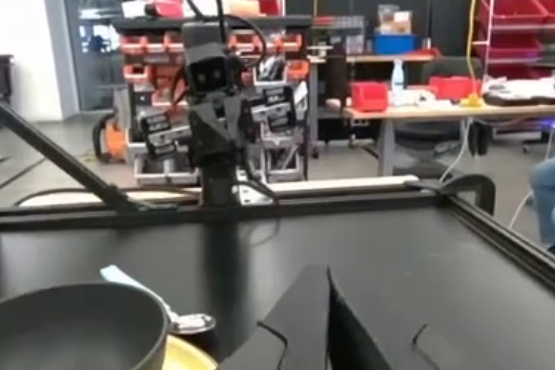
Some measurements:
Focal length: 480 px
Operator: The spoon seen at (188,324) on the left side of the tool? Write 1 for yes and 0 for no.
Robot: 1
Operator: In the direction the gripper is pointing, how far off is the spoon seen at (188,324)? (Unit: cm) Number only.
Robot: 28.6
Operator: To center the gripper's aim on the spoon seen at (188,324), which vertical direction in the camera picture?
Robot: down
